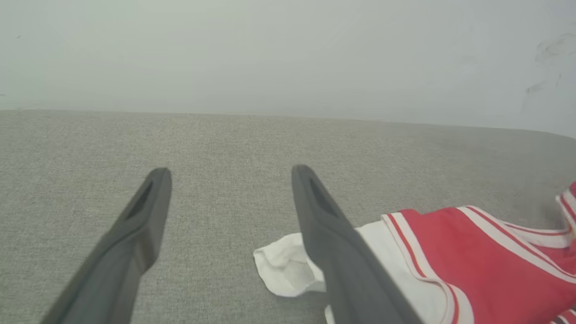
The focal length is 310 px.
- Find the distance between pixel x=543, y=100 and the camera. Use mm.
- 766 mm
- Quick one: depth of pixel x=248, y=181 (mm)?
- 297 mm
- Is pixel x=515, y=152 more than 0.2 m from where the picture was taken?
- Yes
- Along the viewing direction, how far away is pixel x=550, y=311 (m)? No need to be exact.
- 0.22 m
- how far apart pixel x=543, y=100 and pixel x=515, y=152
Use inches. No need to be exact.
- 17 in
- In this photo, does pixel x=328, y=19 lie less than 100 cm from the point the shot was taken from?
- Yes
